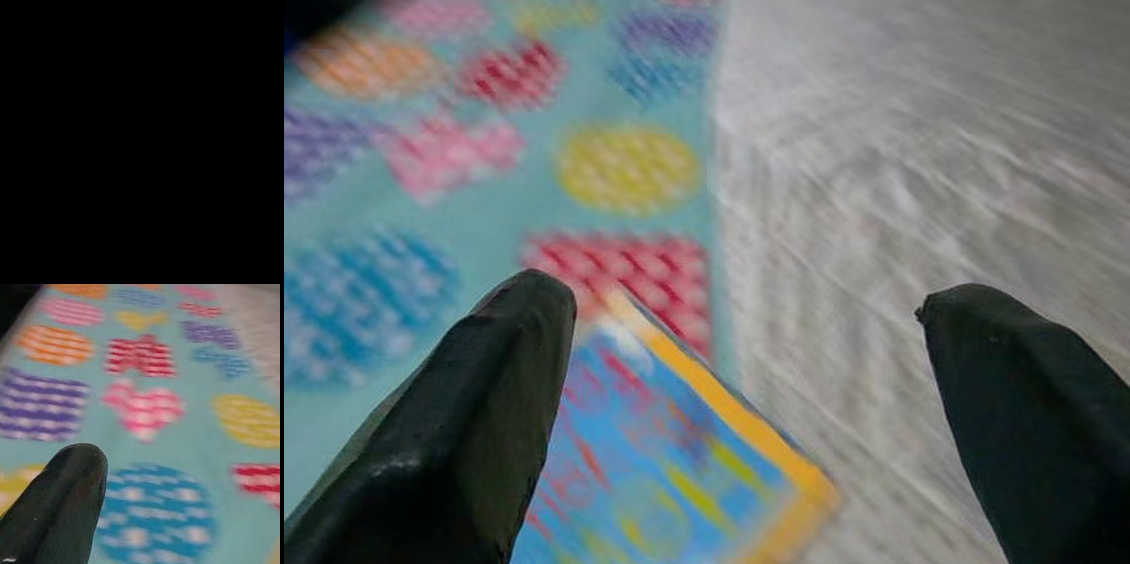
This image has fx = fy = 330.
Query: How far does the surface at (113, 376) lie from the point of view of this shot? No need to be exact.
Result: The camera is 54cm from the surface at (113, 376).
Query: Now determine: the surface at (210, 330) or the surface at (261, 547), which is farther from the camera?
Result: The surface at (210, 330) is farther.
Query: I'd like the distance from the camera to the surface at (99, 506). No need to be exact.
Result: Maybe 10cm.
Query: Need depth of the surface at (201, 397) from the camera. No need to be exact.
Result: The surface at (201, 397) sits about 54cm away.
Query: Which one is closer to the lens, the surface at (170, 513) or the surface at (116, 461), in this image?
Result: The surface at (170, 513) is the nearer one.
